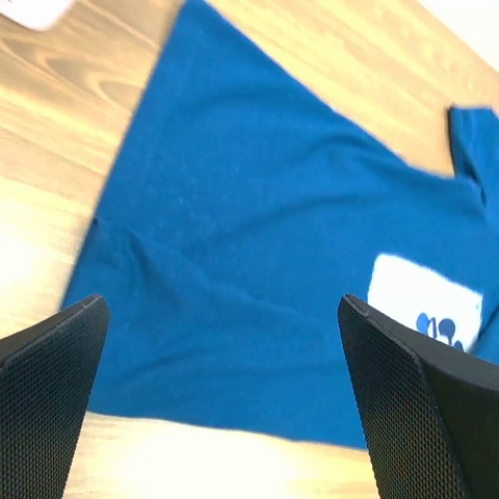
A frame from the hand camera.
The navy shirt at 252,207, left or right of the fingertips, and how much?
0.7 inches right.
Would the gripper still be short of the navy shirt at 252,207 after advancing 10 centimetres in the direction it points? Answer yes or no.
Yes.
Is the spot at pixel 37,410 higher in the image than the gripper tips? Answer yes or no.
No.
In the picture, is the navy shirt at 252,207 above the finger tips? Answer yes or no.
Yes.
